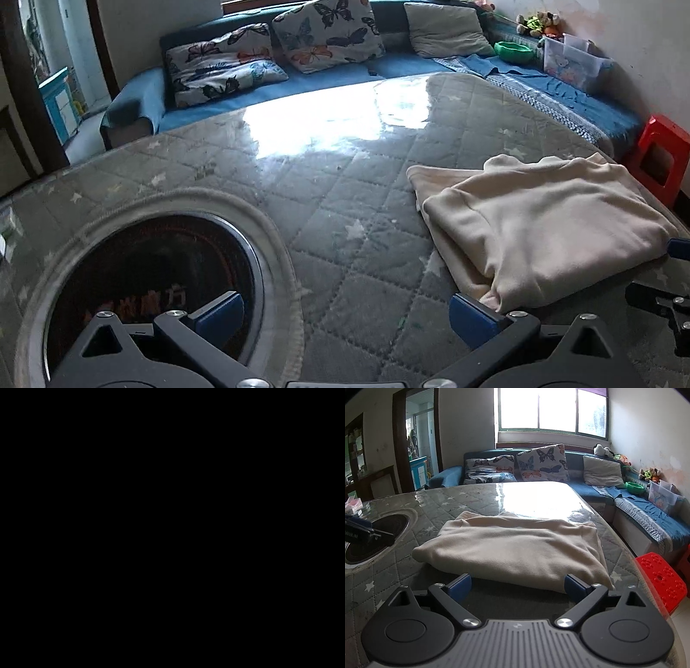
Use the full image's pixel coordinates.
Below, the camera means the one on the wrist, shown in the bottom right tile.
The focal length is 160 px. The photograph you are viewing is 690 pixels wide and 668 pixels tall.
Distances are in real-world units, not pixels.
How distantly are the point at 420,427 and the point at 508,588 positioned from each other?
4868 millimetres

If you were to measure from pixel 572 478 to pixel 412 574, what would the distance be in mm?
2161

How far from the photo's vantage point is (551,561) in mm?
201

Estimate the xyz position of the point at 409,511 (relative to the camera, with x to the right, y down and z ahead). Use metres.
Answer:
(-0.343, -0.082, 0.421)

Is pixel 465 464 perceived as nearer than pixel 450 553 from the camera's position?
No

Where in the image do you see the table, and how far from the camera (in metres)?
(409,560), 0.236 metres

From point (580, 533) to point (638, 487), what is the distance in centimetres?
192.8

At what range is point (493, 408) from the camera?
1594 millimetres

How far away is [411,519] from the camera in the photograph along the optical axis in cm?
37.4

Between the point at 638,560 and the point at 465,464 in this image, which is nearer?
the point at 638,560

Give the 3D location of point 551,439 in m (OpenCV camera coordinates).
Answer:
(0.586, -1.691, 2.348)

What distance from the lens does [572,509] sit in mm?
393

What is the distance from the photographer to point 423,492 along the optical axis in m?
0.57

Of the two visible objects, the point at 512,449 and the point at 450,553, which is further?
the point at 512,449

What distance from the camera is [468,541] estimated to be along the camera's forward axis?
24.0 centimetres

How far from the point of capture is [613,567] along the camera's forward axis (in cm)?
22.2

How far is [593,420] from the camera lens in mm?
2197

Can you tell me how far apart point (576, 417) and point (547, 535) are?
3.12 meters
